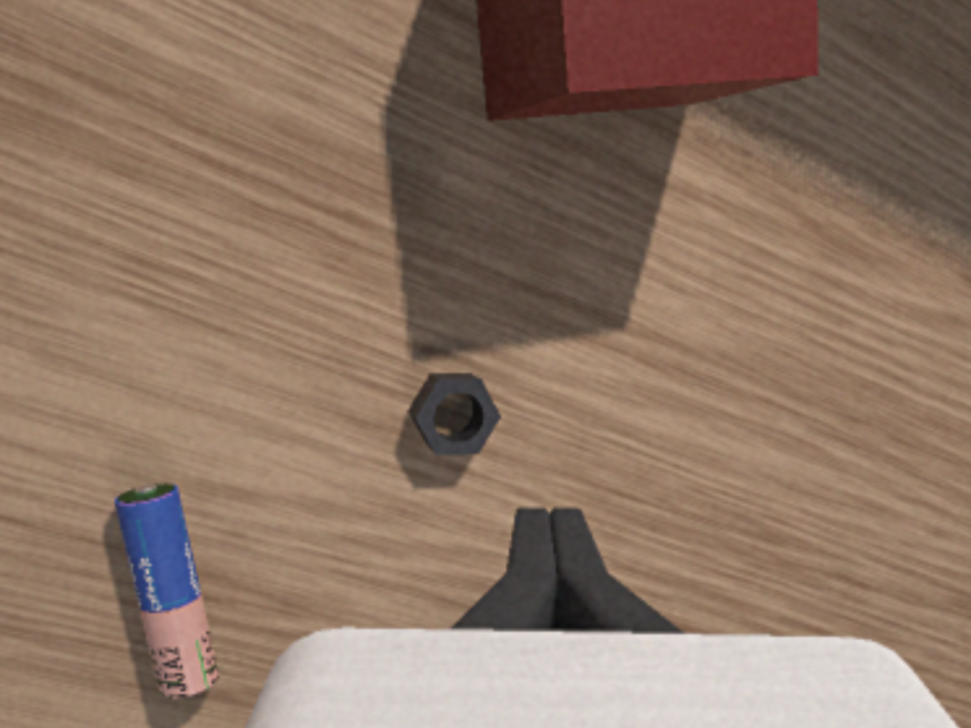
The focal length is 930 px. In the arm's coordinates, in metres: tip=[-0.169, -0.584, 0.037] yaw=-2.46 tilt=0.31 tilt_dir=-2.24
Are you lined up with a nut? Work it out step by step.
Nut: pixel (471, 431)
Spot straight below the gripper: (443, 459)
Gap right in the picture ≈ 0.006 m
Gap up in the picture ≈ 0.008 m
Picture right, in the arm's axes = (cos(yaw), sin(yaw)) = (cos(-2.46), sin(-2.46)) = (-0.777, -0.630)
Picture up, in the arm's axes = (-sin(yaw), cos(yaw)) = (0.630, -0.777)
Move = gap right * picture right + gap up * picture up = 0.006 * (-0.777, -0.630) + 0.008 * (0.630, -0.777) = (0.000, -0.010) m
Goal = tip + move = (-0.169, -0.584) + (0.000, -0.010) = (-0.169, -0.594) m
Length of the move = sqrt(0.000^2 + (-0.010)^2) = 0.010 m
Lined up (within 0.02 m)? 0.010 < 0.02, so yes
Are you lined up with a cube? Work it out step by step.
Cube: pixel (640, 32)
Spot straight below the gripper: (443, 459)
Gap right in the picture ≈ 0.025 m
Gap up in the picture ≈ 0.097 m
Picture right, in the arm's axes = (cos(yaw), sin(yaw)) = (cos(-2.46), sin(-2.46)) = (-0.777, -0.630)
Picture up, in the arm's axes = (-sin(yaw), cos(yaw)) = (0.630, -0.777)
Move = gap right * picture right + gap up * picture up = 0.025 * (-0.777, -0.630) + 0.097 * (0.630, -0.777) = (0.042, -0.091) m
Goal = tip + move = (-0.169, -0.584) + (0.042, -0.091) = (-0.127, -0.675) m
Length of the move = sqrt(0.042^2 + (-0.091)^2) = 0.100 m
Lined up (within 0.02 m)? 0.100 >= 0.02, so no
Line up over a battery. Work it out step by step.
Battery: pixel (168, 588)
Spot straight below the gripper: (443, 459)
Gap right in the picture ≈ -0.069 m
Gap up in the picture ≈ -0.023 m
Picture right, in the arm's axes = (cos(yaw), sin(yaw)) = (cos(-2.46), sin(-2.46)) = (-0.777, -0.630)
Picture up, in the arm's axes = (-sin(yaw), cos(yaw)) = (0.630, -0.777)
Move = gap right * picture right + gap up * picture up = -0.069 * (-0.777, -0.630) + (-0.023) * (0.630, -0.777) = (0.039, 0.061) m
Goal = tip + move = (-0.169, -0.584) + (0.039, 0.061) = (-0.130, -0.523) m
Length of the move = sqrt(0.039^2 + 0.061^2) = 0.072 m
Lined up already (within 0.02 m)? 0.072 >= 0.02, so no
